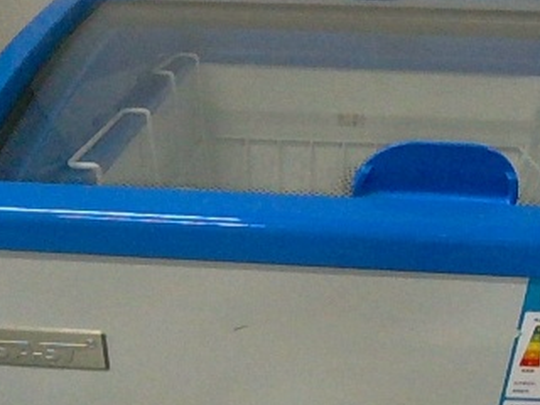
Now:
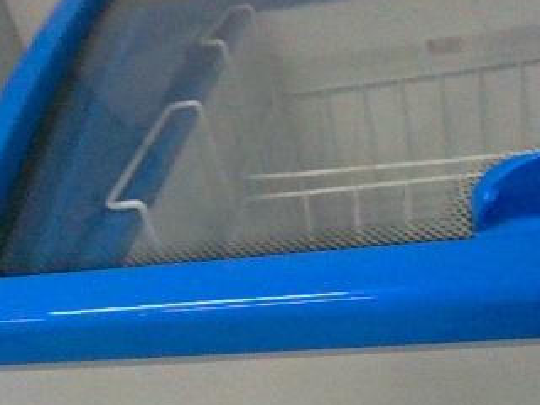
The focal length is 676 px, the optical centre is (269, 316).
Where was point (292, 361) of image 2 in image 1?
[211, 272]
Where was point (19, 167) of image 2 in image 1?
[2, 117]
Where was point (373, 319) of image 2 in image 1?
[276, 240]
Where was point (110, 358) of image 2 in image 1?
[70, 252]
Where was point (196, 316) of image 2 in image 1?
[146, 222]
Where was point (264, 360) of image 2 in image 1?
[190, 268]
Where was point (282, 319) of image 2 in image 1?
[210, 233]
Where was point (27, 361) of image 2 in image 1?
out of view
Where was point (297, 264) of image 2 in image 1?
[226, 198]
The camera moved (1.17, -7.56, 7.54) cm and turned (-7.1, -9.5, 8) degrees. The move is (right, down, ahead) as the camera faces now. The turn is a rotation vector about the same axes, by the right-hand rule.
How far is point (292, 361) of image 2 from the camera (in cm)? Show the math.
Match in image 1: (211, 272)
Lens distortion: small
Without the rotation = (211, 272) rotated by (7.1, 9.5, -8) degrees = (312, 188)
Shift in y = 188 - 361 = -173 px
Pixels from centre = 188 - 316 = -128 px
Depth = (focal length * move down - pixels from centre * move ahead) / shift = (676 * (-7.56) - (-128) * 7.54) / (-173) = (-5110.56 - (-965.12)) / (-173) = -4145.44 / (-173) = 24.0 cm
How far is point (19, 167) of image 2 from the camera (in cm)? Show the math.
Match in image 1: (2, 117)
Lens distortion: small
Without the rotation = (2, 117) rotated by (7.1, 9.5, -8) degrees = (86, 67)
Shift in y = 67 - 167 = -100 px
Pixels from centre = 67 - 316 = -249 px
Depth = (focal length * move down - pixels from centre * move ahead) / shift = (676 * (-7.56) - (-249) * 7.54) / (-100) = (-5110.56 - (-1877.46)) / (-100) = -3233.1 / (-100) = 32.3 cm
